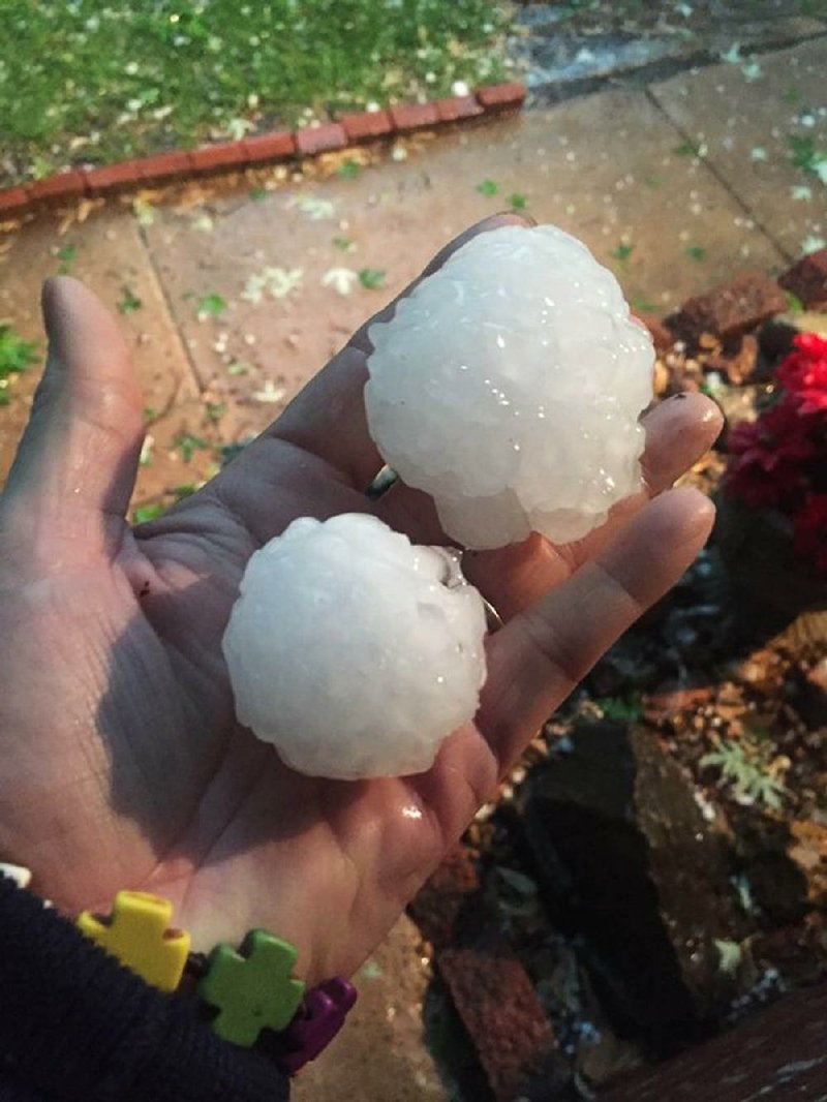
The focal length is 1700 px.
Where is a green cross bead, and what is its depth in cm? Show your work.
Location: (251, 987)
Opposite edges: (231, 1041), (271, 935)
Size in pixels = sqrt((271 - 231)^2 + (1041 - 935)^2) = 113 px
True size: about 1.9 cm
Depth = focal length * true size / size in pixels = 1700 * 1.9 / 113 = 28.6 cm
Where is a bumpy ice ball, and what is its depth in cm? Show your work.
Location: (513, 389)
Opposite edges: (513, 226), (513, 541)
Size in pixels = 541 - 226 = 315 px
True size: about 5.7 cm
Depth = focal length * true size / size in pixels = 1700 * 5.7 / 315 = 30.8 cm
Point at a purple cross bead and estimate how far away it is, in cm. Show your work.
Location: (315, 1023)
Opposite edges: (282, 1067), (346, 980)
Size in pixels = sqrt((346 - 282)^2 + (1067 - 980)^2) = 108 px
True size: about 1.8 cm
Depth = focal length * true size / size in pixels = 1700 * 1.8 / 108 = 28.3 cm
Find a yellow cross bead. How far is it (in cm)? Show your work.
Location: (142, 937)
Opposite edges: (85, 911), (183, 970)
Size in pixels = sqrt((183 - 85)^2 + (970 - 911)^2) = 114 px
True size: about 1.9 cm
Depth = focal length * true size / size in pixels = 1700 * 1.9 / 114 = 28.3 cm
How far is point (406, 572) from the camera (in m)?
0.296
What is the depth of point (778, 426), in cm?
40.0
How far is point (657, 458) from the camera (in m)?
0.333
